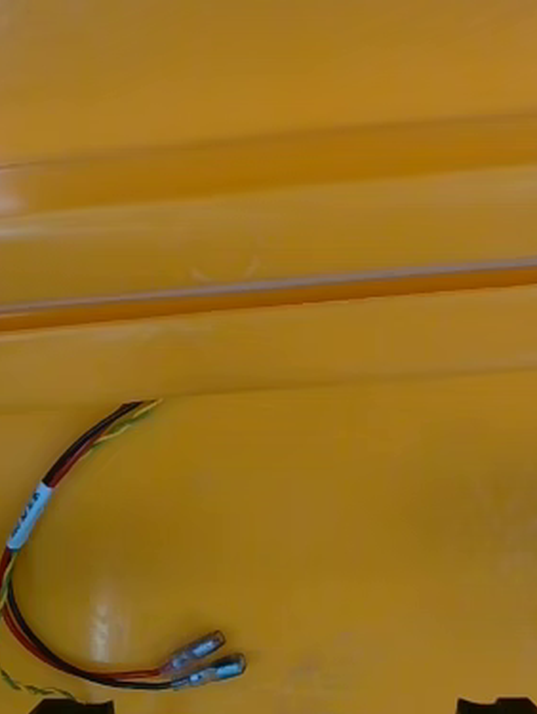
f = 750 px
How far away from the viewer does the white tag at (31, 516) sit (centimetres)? ~20.8 cm.
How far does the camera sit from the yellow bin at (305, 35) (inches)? ~6.7 in.
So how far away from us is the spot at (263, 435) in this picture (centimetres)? ~20.3 cm.
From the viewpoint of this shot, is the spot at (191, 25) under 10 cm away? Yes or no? No.
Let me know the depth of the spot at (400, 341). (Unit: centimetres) ~12.6 cm.
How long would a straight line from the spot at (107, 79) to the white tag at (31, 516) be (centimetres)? ~11.7 cm.
